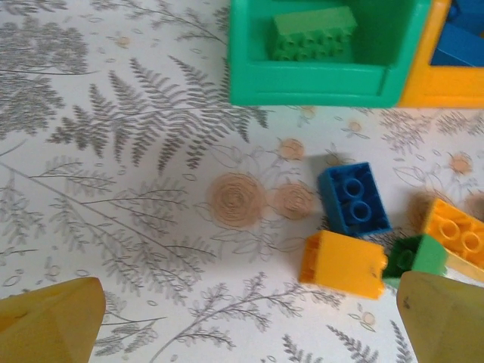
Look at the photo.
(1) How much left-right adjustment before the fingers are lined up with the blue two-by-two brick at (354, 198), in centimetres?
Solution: Roughly 7.1 centimetres right.
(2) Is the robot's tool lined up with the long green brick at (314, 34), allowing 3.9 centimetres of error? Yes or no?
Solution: No.
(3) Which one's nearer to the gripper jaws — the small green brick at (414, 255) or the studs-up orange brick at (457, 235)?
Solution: The nearer one: the small green brick.
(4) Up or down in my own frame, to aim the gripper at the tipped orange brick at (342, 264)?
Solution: For pointing at the tipped orange brick at (342, 264), the required vertical shift in gripper coordinates is down.
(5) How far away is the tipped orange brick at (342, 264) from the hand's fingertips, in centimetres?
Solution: About 9.3 centimetres from the tipped orange brick at (342, 264).
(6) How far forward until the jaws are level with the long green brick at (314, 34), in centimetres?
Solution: About 17.8 centimetres along the axis.
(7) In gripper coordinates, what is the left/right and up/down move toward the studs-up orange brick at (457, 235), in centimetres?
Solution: The alignment correction needed for the studs-up orange brick at (457, 235) in the gripper's frame is 13.8 centimetres right and 4.4 centimetres down.
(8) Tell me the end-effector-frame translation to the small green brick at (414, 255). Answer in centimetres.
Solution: Using the gripper's own axes, the move from the fingertips to the small green brick at (414, 255) is 10.2 centimetres right, 4.7 centimetres down and 7.2 centimetres forward.
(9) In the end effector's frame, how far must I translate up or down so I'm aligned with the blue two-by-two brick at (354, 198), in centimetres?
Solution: The gripper's vertical error to the blue two-by-two brick at (354, 198), expressed in its own frame, is 2.3 centimetres down.
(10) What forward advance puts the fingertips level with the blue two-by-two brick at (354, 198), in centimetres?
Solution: 10.2 centimetres.
